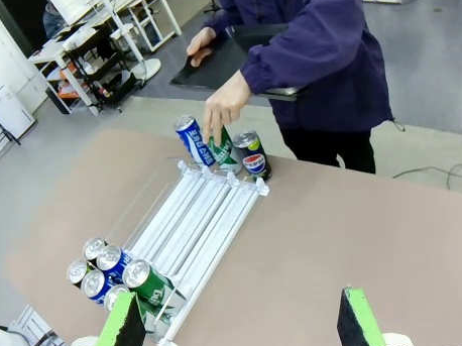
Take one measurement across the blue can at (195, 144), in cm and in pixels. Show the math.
Physical span ≈ 13.2 cm
Edge pixels: (181, 117), (206, 166)
Span in pixels = √((206 − 181)² + (166 − 117)²) = 55 px
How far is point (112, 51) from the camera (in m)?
3.065
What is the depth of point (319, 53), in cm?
62.4
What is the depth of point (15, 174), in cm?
318.7
